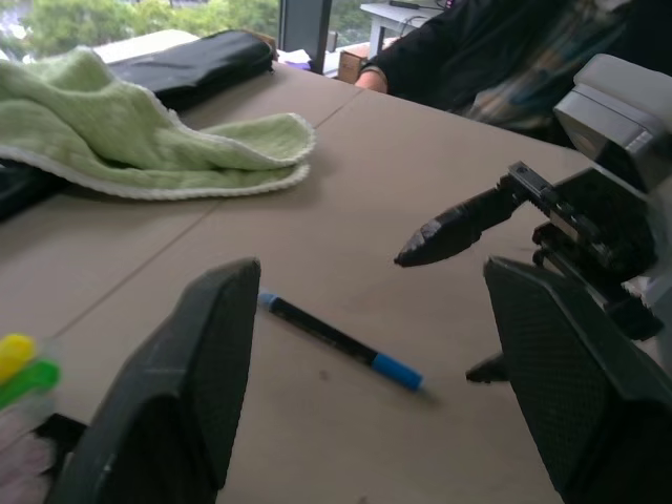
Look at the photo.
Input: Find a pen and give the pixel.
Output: (338, 341)
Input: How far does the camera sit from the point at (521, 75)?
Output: 79.4 centimeters
